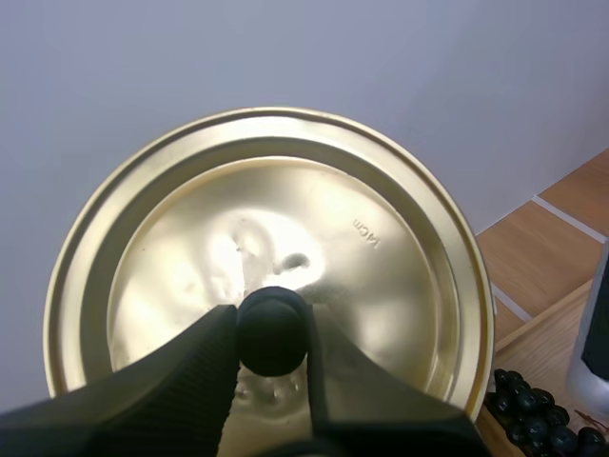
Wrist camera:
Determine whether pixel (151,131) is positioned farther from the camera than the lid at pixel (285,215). Yes.
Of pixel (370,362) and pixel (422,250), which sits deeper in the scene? pixel (422,250)
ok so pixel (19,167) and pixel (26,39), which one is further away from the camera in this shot pixel (19,167)
